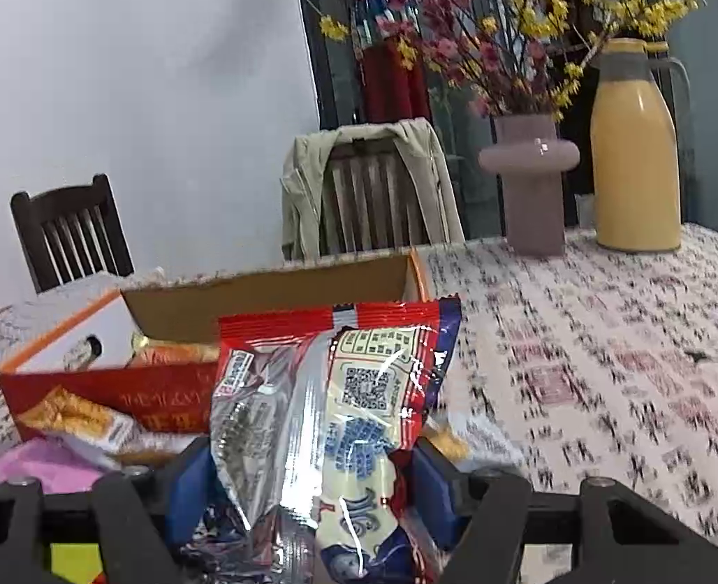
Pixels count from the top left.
> How far into the scene is the red-and-silver snack bag at 332,415, counting from the camera (cm)? Digits only.
12.7
> I'd like the distance from the camera to the spot at 613,275. Give it in cm. Digits only.
59.9
> How much distance lies between the red-and-silver snack bag at 332,415 and the spot at 89,429, point to point (cm)? Digits only.
23.0
